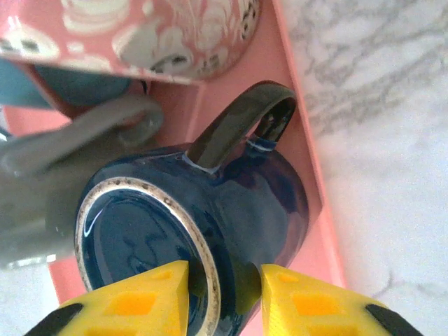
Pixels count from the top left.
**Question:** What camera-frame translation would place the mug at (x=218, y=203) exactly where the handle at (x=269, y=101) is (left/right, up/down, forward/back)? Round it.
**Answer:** right by 0.02 meters, up by 0.04 meters, forward by 0.01 meters

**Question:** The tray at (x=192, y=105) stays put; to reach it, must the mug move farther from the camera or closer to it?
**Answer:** farther

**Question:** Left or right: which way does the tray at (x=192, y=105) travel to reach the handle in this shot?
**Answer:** right

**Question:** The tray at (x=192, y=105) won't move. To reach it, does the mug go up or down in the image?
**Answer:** up

